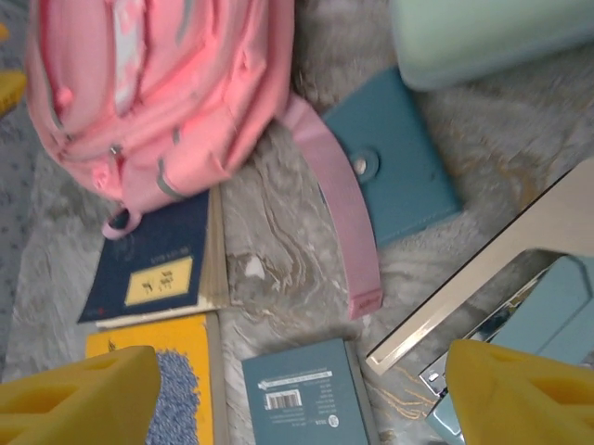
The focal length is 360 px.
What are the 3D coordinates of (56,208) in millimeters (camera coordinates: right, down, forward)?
(-368, -23, 545)

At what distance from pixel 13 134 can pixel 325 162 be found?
65.9 cm

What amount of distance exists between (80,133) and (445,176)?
38.9 centimetres

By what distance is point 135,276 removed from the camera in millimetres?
354

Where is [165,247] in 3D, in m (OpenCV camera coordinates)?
(-0.124, 0.024, 0.340)

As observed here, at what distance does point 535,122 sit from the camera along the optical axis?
0.195 m

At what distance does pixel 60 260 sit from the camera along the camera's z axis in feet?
1.681

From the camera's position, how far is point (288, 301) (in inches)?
10.86

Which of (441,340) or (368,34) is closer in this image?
(441,340)

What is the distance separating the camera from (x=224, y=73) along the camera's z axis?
0.258 metres

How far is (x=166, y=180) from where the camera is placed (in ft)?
0.990

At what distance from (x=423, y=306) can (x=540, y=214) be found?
0.067m

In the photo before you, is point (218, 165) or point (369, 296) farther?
point (218, 165)

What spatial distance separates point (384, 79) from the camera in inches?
9.14

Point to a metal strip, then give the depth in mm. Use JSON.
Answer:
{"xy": [483, 278], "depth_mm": 166}

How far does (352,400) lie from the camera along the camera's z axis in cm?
22.1

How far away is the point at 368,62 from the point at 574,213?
0.562 ft
